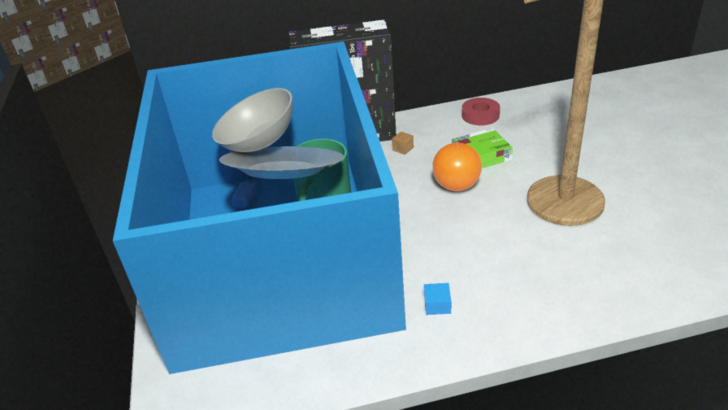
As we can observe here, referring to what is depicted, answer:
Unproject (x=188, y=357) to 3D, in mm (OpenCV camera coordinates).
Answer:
(-214, 185, 792)

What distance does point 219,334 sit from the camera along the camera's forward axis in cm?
77.8

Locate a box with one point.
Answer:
(487,146)

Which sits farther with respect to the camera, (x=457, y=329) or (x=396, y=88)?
(x=396, y=88)

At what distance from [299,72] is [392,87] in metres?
0.182

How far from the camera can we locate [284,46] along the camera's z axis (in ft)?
4.649

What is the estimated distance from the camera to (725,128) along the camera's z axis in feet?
3.697

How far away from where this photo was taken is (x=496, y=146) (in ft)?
3.584

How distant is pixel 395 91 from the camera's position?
1546 millimetres

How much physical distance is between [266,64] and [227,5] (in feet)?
1.361

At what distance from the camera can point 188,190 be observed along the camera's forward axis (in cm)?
107.1

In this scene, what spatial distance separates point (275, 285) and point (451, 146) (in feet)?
1.348

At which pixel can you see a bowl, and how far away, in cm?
[255,120], 100.4 cm

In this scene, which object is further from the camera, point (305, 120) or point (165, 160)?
point (305, 120)

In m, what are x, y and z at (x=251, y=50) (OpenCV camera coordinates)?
(-0.243, -0.334, 1.404)

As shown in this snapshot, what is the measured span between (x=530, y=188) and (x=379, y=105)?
30.0 centimetres

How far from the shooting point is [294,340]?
2.646ft

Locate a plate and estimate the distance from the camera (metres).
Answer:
[282,161], 0.958 metres

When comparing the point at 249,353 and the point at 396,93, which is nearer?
the point at 249,353

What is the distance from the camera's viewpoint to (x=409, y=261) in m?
0.929
